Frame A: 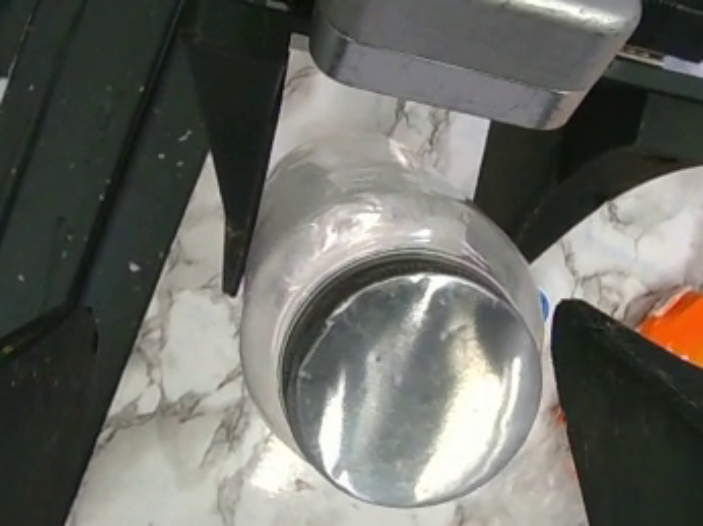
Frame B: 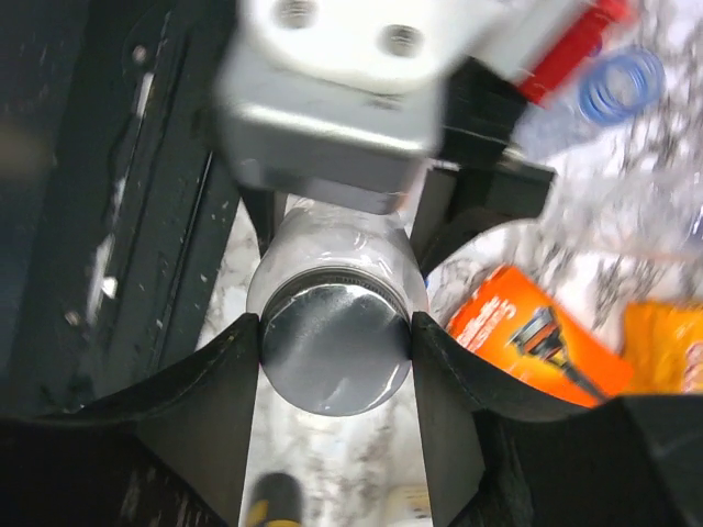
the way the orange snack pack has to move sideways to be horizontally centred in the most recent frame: left.
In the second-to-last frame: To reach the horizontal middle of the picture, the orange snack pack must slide left.
